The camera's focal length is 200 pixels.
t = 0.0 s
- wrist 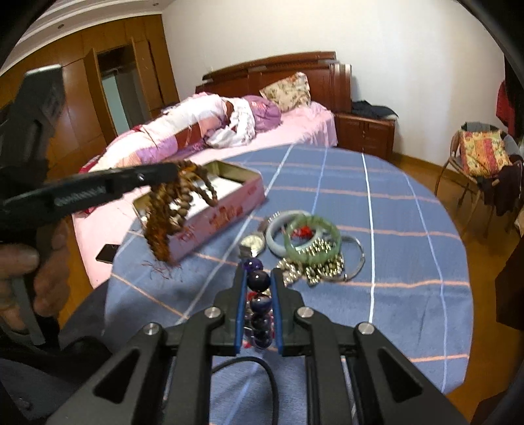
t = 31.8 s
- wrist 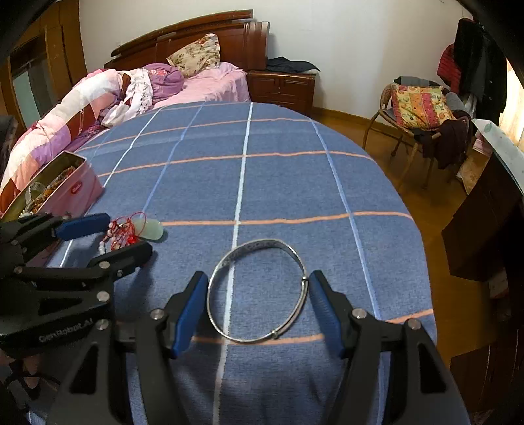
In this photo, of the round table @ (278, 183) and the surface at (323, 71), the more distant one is the surface at (323, 71).
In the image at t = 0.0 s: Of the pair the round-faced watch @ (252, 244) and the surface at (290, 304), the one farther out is the round-faced watch @ (252, 244).
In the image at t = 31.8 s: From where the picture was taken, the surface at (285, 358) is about 9 centimeters away.
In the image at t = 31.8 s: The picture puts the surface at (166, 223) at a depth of 16 centimeters.
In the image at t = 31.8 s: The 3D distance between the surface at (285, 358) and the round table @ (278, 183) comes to 14 centimeters.
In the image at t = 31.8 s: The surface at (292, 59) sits 134 centimeters from the camera.
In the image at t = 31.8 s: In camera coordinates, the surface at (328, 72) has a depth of 134 centimeters.
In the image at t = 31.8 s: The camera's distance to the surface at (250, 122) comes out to 26 centimeters.
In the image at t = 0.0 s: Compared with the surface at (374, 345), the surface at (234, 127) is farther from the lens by 101 centimeters.
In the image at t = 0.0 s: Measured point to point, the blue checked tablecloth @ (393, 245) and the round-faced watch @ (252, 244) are 19 centimeters apart.
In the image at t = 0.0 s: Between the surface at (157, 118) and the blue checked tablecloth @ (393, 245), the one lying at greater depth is the surface at (157, 118).
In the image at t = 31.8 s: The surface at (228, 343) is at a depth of 10 centimeters.
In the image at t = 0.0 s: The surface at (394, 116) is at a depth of 122 centimeters.
